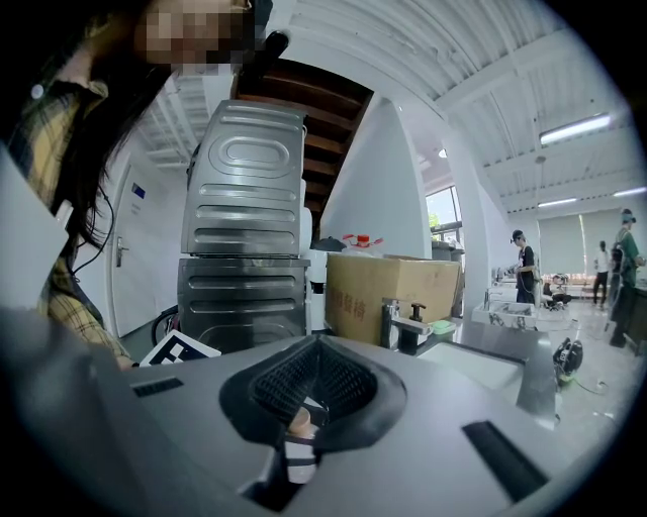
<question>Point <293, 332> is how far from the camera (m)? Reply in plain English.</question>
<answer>Point <293, 332> appears at a camera distance of 0.596 m.</answer>
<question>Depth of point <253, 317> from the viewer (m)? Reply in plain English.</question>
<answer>Point <253, 317> appears at a camera distance of 0.537 m.</answer>
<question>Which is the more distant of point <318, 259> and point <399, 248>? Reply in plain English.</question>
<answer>Comparing how far point <318, 259> and point <399, 248> are from the camera, the farther is point <318, 259>.</answer>
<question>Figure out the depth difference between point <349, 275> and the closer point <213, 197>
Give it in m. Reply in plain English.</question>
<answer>Point <349, 275> is more remote from the camera than point <213, 197> by 0.209 m.</answer>
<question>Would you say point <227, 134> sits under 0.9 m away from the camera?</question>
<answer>Yes.</answer>
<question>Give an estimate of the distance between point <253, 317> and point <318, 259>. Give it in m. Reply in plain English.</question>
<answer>Between point <253, 317> and point <318, 259>, the distance is 0.843 m.</answer>
